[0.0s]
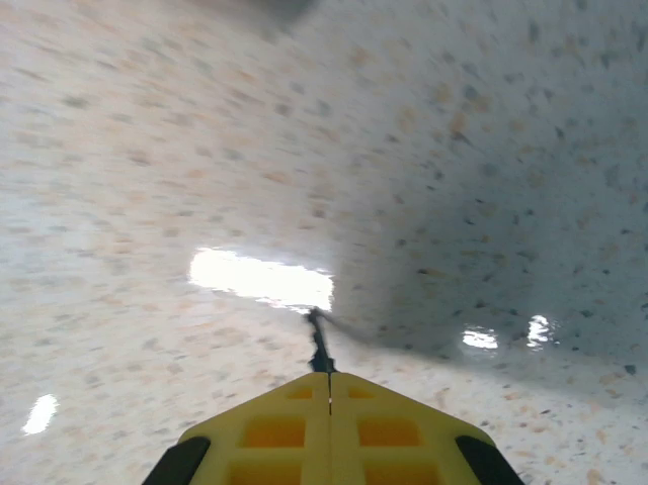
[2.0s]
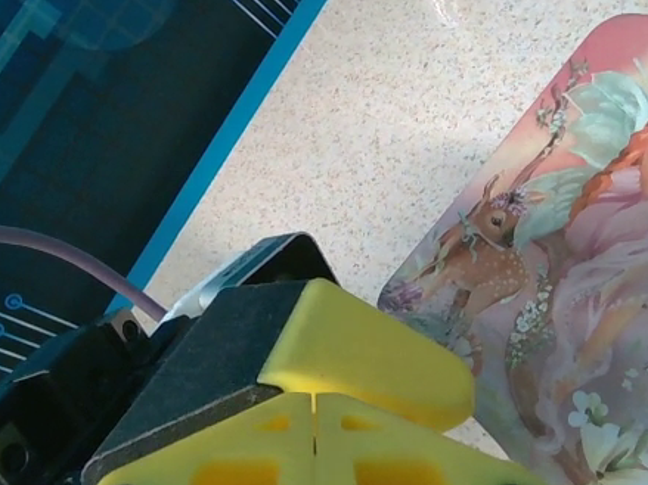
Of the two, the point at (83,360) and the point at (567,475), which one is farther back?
the point at (567,475)
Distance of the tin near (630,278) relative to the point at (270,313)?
144 mm
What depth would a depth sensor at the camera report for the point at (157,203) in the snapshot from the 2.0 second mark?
697 mm
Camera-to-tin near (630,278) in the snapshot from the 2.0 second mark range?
204 mm
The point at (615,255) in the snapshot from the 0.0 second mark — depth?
87 mm
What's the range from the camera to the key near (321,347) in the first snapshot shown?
114 mm
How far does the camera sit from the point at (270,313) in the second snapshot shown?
121 mm
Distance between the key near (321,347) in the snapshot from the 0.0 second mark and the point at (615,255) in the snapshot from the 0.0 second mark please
76 mm
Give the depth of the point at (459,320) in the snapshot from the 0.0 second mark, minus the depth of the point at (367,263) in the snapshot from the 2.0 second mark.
-315 mm
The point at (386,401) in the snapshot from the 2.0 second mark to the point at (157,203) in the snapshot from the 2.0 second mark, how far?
638 mm
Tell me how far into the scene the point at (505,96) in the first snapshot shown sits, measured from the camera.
84 mm
